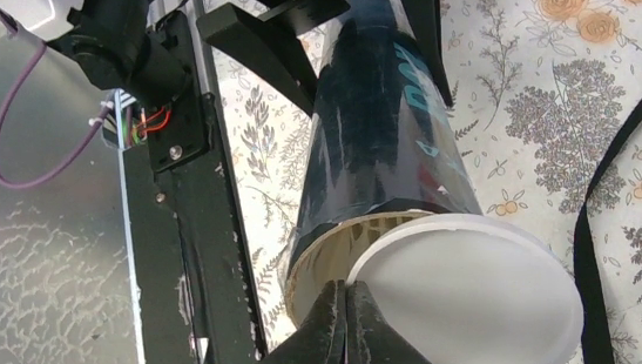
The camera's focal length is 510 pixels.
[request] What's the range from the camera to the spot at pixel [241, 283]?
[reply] 46.5 cm.
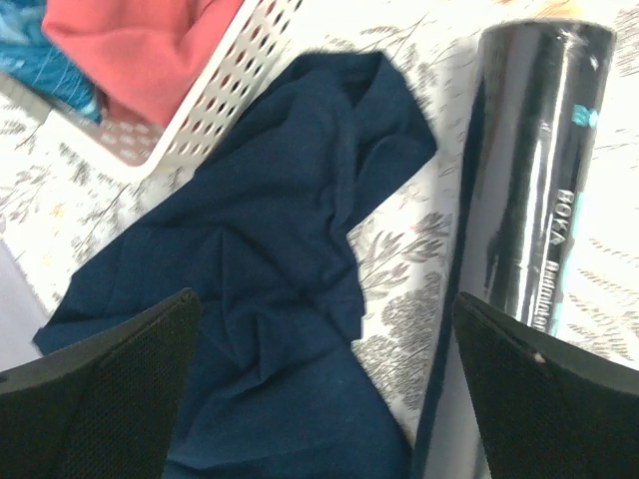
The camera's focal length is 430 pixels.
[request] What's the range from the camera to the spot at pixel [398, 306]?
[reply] 28.9 cm.
